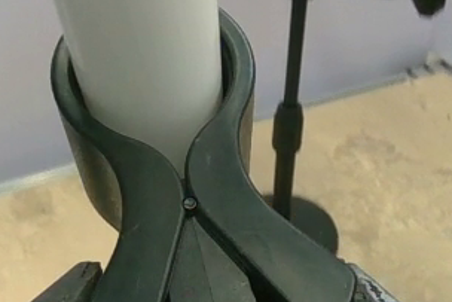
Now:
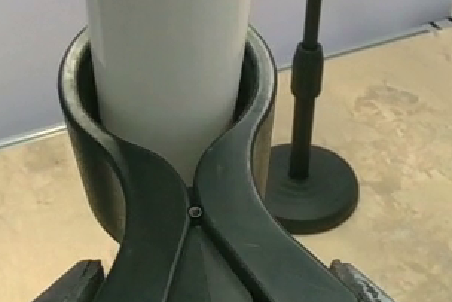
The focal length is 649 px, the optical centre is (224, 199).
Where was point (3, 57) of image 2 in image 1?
out of view
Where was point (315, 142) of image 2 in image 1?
[296, 192]
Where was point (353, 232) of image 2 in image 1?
hidden
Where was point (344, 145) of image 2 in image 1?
[324, 194]
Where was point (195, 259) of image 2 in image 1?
moved
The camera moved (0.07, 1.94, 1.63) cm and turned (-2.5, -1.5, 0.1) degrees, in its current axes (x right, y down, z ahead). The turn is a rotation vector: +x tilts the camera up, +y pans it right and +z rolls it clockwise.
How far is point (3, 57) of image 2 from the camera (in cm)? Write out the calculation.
Same point in image 1: out of view, so can't triangulate
Depth by eye ≈ 66.8 cm
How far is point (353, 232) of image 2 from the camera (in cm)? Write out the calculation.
Same point in image 1: hidden, so can't triangulate
Depth by eye ≈ 55.5 cm
